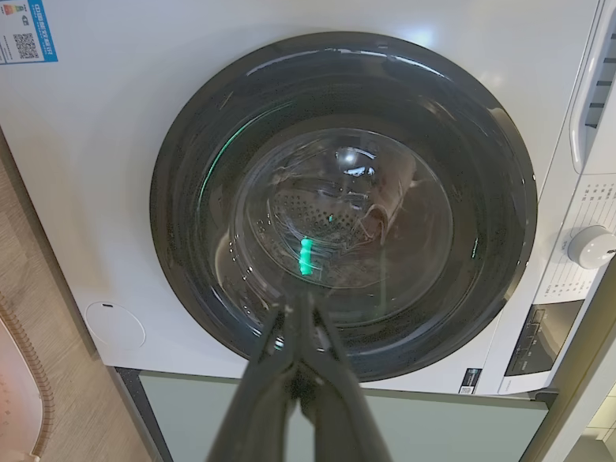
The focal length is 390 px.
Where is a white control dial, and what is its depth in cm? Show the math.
Position in the image: (591, 246)
Edges: (578, 264), (606, 229)
Apparent size = sqrt((606 - 578)^2 + (264 - 229)^2) = 45 px
Real size ≈ 5.6 cm
Distance from the camera = focal length * real size / apparent size = 390 * 5.6 / 45 = 48.5 cm
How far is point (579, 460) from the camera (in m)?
1.408
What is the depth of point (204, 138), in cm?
44.2
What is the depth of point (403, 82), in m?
0.383
